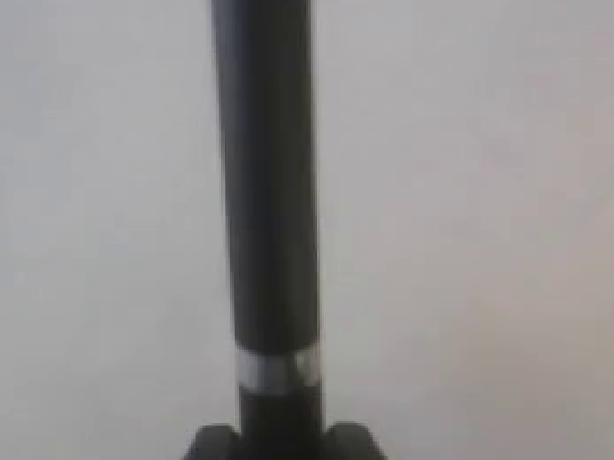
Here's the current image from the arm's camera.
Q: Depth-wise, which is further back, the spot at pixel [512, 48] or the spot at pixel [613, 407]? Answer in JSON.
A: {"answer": "spot at pixel [613, 407]"}
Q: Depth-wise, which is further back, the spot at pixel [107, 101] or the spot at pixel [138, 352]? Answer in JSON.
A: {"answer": "spot at pixel [138, 352]"}
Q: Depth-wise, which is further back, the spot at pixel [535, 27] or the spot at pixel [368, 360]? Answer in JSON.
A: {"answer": "spot at pixel [368, 360]"}
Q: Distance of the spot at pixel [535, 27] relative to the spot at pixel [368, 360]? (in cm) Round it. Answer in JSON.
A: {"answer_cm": 6}
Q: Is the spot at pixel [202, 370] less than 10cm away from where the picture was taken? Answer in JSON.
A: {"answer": false}
